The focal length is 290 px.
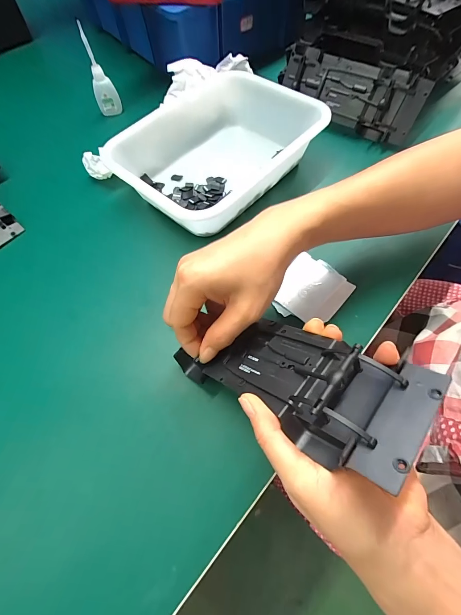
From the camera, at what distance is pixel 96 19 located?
65.2 centimetres

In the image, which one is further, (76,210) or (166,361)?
(76,210)

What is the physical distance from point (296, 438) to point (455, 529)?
23.5cm

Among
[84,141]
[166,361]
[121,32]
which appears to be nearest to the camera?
[166,361]

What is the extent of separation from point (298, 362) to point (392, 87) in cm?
39.2

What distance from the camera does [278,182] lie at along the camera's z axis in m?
0.384

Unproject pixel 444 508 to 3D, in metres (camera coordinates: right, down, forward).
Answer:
(0.213, 0.199, 0.287)

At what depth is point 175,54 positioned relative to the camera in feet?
1.680

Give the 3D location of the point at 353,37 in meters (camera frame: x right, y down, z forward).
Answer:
(0.167, -0.367, 0.394)

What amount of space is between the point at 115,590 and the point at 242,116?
21.71 inches

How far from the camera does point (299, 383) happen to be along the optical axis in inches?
7.39

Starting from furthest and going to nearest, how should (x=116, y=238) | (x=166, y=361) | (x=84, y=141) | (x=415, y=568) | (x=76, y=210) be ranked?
(x=84, y=141) > (x=76, y=210) > (x=116, y=238) > (x=166, y=361) > (x=415, y=568)

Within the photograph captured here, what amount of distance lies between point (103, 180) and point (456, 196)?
40.7cm

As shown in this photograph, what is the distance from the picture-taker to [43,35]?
68.1 centimetres

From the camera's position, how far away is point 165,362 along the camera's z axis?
0.286 meters

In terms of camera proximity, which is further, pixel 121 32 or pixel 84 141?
pixel 121 32

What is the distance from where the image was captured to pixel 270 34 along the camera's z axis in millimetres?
498

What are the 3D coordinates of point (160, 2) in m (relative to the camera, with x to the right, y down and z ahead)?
(-0.100, -0.433, 0.411)

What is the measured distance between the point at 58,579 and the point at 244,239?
27.8 cm

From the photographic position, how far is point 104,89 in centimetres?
46.0

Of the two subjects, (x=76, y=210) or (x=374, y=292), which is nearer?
(x=374, y=292)

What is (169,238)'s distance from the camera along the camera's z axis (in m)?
0.339

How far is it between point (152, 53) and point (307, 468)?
2.297ft
